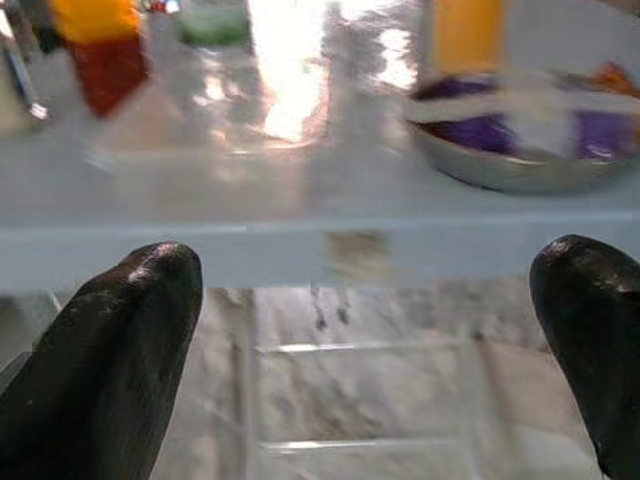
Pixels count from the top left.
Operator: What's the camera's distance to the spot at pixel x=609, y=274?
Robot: 7.9 cm
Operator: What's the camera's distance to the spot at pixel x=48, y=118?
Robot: 46.7 cm
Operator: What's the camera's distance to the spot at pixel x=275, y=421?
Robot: 103.6 cm
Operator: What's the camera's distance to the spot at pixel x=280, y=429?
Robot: 102.1 cm
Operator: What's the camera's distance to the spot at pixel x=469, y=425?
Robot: 101.3 cm
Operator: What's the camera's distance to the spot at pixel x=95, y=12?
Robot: 42.8 cm
